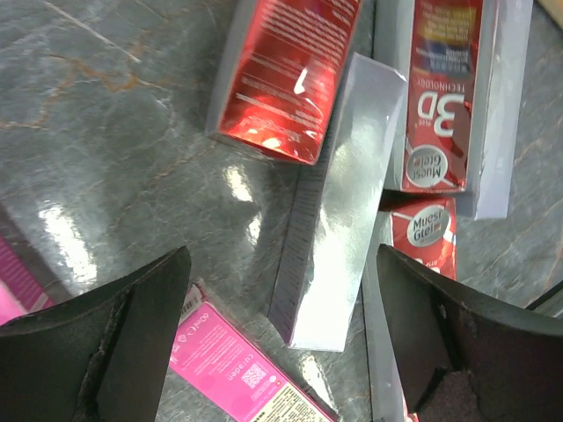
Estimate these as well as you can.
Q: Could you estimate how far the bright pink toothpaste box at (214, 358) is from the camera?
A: 7 in
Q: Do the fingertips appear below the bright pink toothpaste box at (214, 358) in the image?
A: no
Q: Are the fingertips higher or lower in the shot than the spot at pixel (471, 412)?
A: higher
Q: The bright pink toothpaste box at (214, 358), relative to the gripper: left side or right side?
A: left
